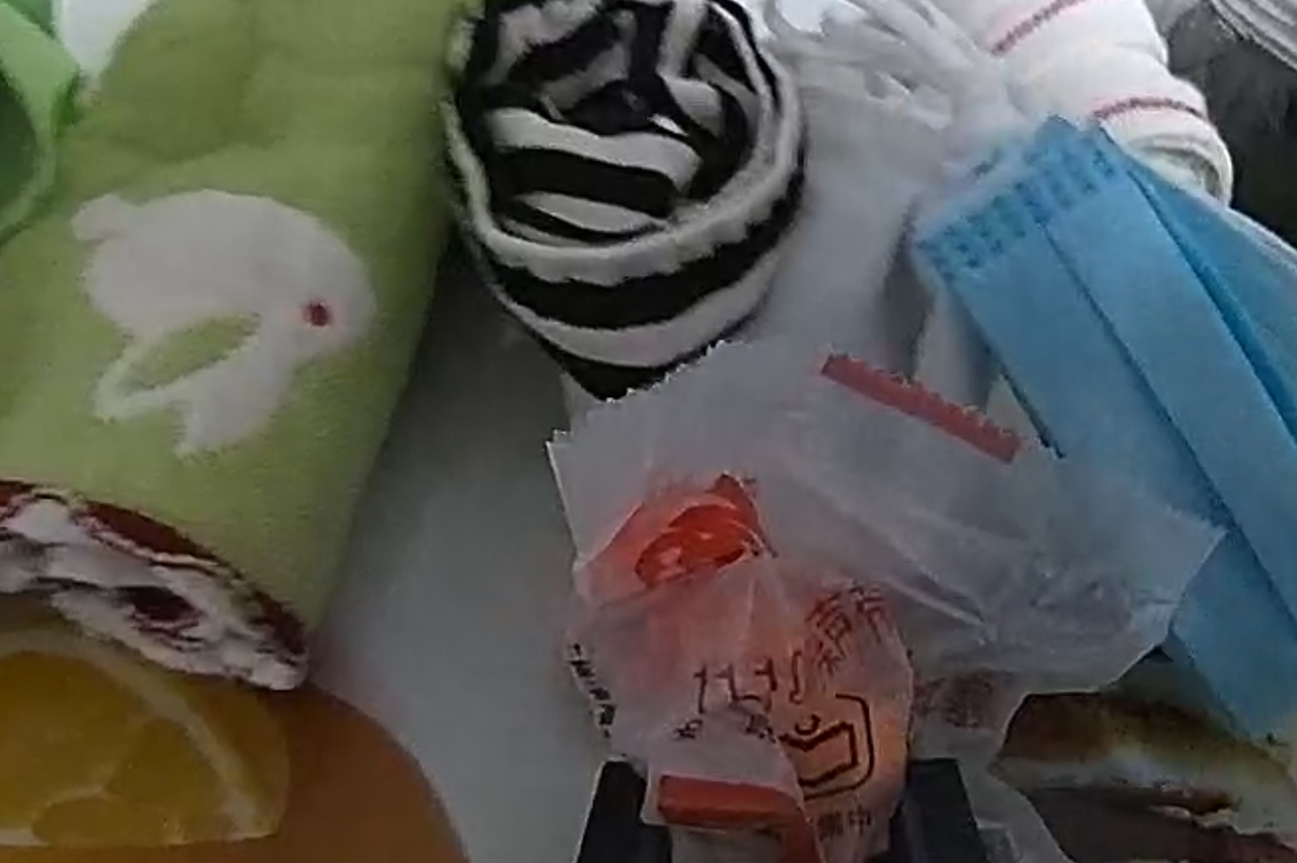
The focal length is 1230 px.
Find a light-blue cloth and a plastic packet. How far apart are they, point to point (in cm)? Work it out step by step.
Light-blue cloth: at (1164, 339), depth ≈ 12.9 cm
Plastic packet: at (822, 571), depth ≈ 11.7 cm
Offset across the image ≈ 4.5 cm
Depth offset = 12.9 - 11.7 = 1.2 cm
Straight-line distance = √(offset across the image² + depth offset²) = √(4.5² + 1.2²) = 4.7 cm
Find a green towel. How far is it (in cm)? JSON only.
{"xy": [170, 382], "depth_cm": 12.2}
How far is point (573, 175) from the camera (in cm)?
12.8
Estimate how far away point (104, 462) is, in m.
0.115
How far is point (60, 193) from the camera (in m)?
0.133
